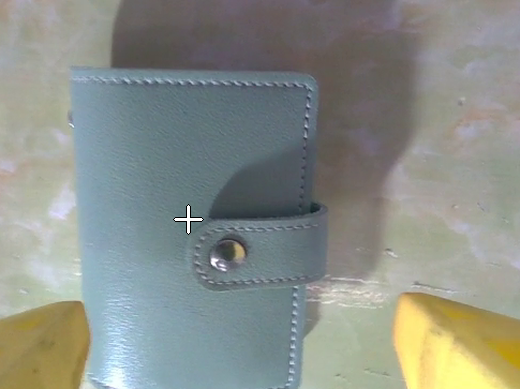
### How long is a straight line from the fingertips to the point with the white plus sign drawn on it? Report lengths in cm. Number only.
3.6

